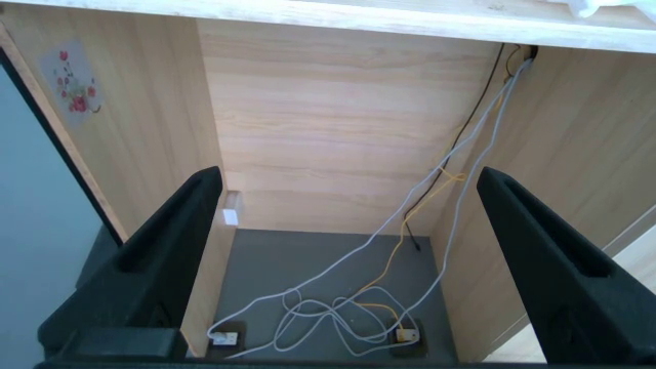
camera-to-spot at <208, 131> distance (inches) ... 35.7
real distance the spot at <413, 167> to the spot at <507, 110> (inches) ... 12.0
point-to-point distance the spot at <341, 180>–the spot at <351, 183> (inches) ... 1.3
the spot at <507, 110> or the spot at <351, 183> in front ... spot at <507, 110>
lens-to-spot at <413, 167> distance (inches) ... 42.1
nearest pick (the spot at <341, 180>, the spot at <482, 86>) ... spot at <482, 86>
camera depth of the spot at <275, 50> (inches) ... 32.0
